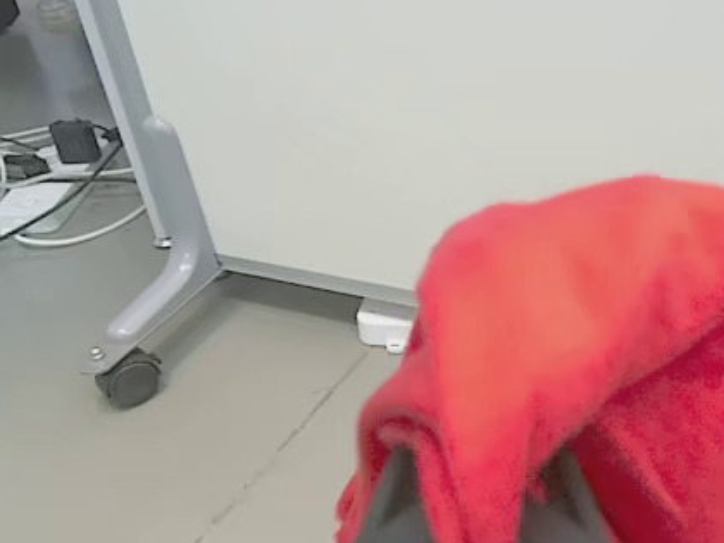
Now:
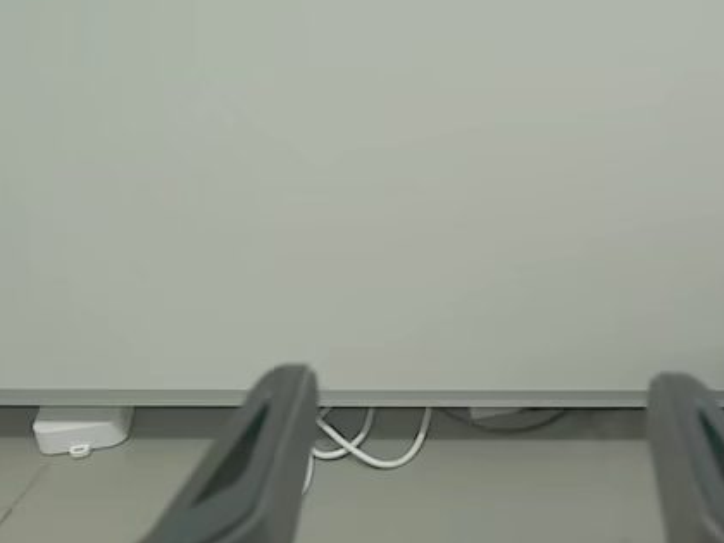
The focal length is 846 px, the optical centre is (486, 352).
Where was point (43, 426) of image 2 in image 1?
[366, 317]
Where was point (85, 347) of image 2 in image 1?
[420, 250]
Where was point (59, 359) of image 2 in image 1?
[393, 258]
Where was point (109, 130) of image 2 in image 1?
[488, 33]
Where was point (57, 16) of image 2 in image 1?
out of view
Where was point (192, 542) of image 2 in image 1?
on the gripper
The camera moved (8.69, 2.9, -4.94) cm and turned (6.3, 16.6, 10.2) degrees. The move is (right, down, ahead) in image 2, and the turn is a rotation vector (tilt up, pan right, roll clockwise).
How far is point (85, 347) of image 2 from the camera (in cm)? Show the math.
In image 1: (420, 250)
Lens distortion: small
With the camera's turn undone = (420, 250) rotated by (-6.3, -16.6, -10.2) degrees = (152, 377)
Parallax in x = 152 - 85 = 67 px
Pixels from centre = 152 - 486 = -334 px
Depth = (focal length * move right - pixels from centre * move ahead) / parallax = (846 * 8.69 - (-334) * (-4.94)) / 67 = (7351.74 - 1649.96) / 67 = 5701.78 / 67 = 85.1 cm
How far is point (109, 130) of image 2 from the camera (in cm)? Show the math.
In image 1: (488, 33)
Lens distortion: small
With the camera's turn undone = (488, 33) rotated by (-6.3, -16.6, -10.2) degrees = (191, 149)
Parallax in x = 191 - 109 = 82 px
Pixels from centre = 191 - 486 = -295 px
Depth = (focal length * move right - pixels from centre * move ahead) / parallax = (846 * 8.69 - (-295) * (-4.94)) / 82 = (7351.74 - 1457.3) / 82 = 5894.44 / 82 = 71.9 cm
